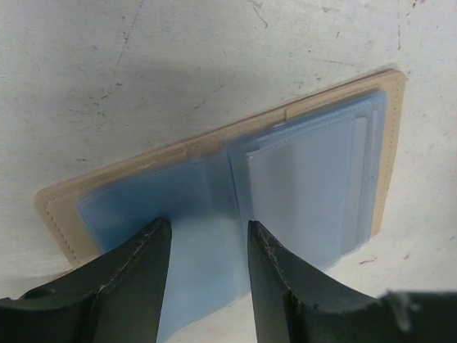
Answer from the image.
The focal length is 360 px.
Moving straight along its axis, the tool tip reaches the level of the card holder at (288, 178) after 2.0 cm.
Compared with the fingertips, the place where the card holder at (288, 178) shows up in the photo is higher.
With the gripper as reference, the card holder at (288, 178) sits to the right.
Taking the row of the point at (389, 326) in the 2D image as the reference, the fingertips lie above it.
